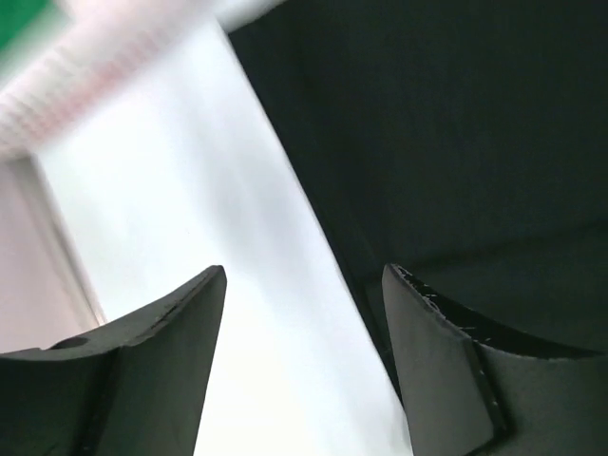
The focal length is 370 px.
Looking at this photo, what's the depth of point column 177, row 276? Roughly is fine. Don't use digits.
Twenty-nine centimetres.
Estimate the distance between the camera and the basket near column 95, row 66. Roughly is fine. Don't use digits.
Twenty-six centimetres.
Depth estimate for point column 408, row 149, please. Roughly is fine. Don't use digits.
Twenty-four centimetres.
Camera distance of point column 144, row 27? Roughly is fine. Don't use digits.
Twenty-four centimetres.
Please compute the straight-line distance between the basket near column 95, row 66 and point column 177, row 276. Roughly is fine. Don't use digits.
Sixteen centimetres.
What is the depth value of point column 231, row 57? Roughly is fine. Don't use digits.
Twenty-five centimetres.
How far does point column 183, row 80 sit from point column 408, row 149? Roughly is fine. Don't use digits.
Seventeen centimetres.
